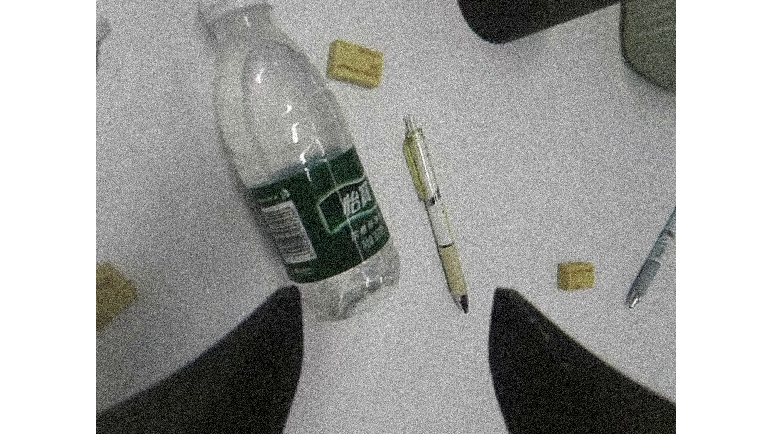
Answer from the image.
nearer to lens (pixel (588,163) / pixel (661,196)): Pixel (588,163)
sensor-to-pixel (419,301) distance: 30 cm
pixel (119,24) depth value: 21 cm
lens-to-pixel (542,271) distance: 37 cm
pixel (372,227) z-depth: 22 cm
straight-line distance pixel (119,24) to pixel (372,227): 15 cm
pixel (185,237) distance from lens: 23 cm
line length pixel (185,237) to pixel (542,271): 27 cm
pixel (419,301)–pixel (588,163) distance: 21 cm
